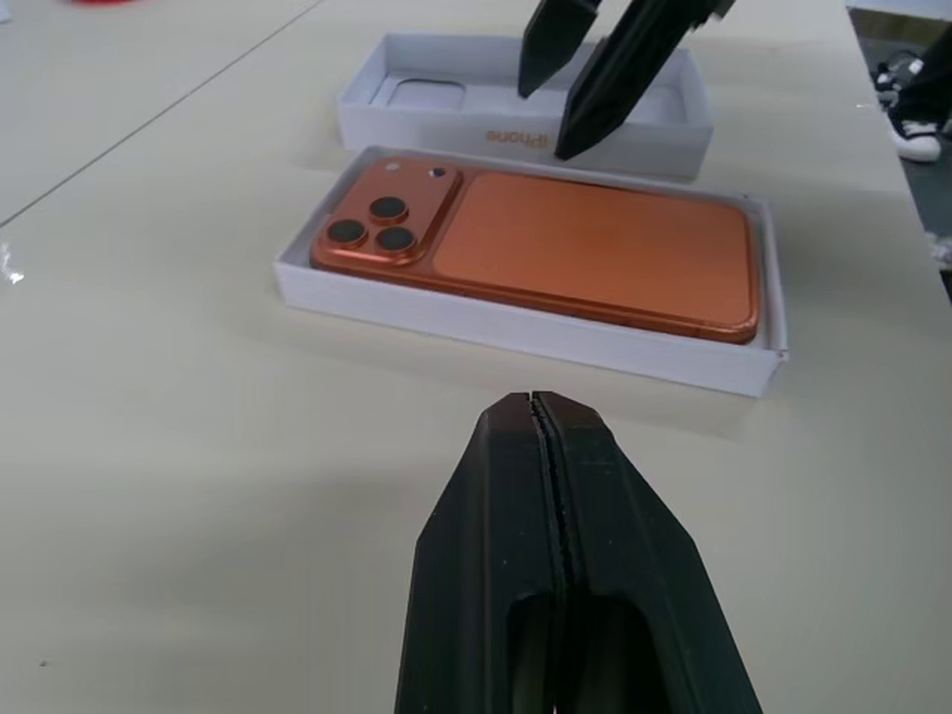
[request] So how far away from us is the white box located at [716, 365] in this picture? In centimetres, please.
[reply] Depth: 18.8 centimetres.
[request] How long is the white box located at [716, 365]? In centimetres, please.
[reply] About 17.6 centimetres.
